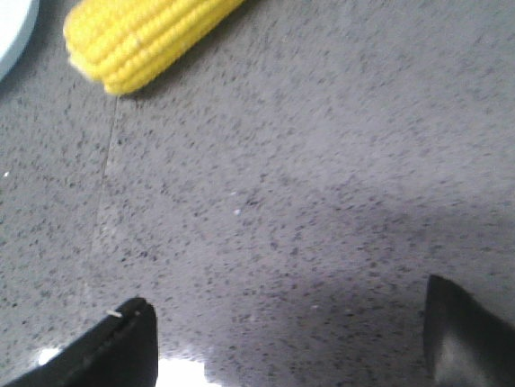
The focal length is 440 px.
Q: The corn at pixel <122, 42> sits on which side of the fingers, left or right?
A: Should be left.
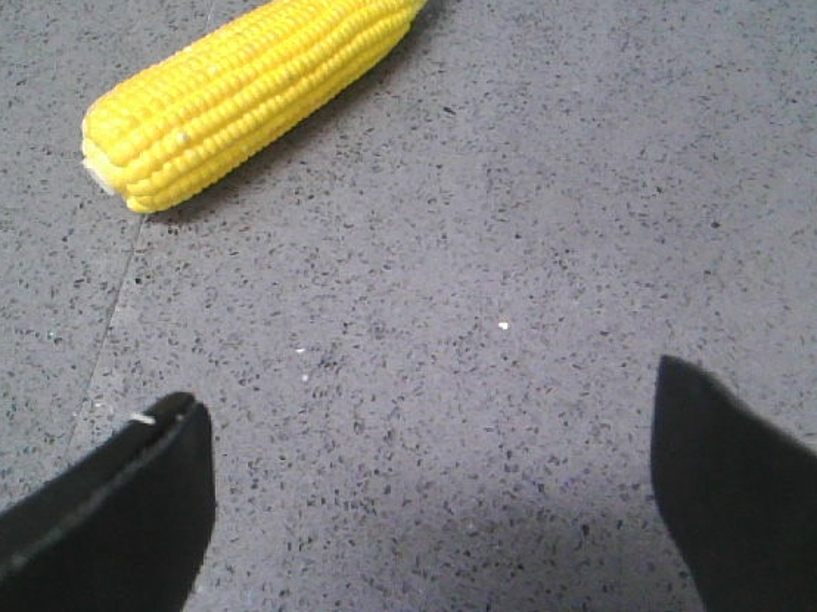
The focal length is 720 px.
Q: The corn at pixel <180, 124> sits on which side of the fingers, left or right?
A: Should be left.
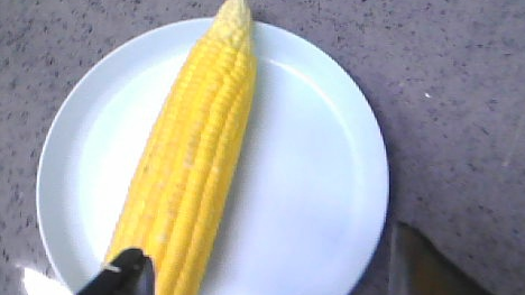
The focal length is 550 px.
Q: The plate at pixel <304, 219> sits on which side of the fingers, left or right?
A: Should be right.
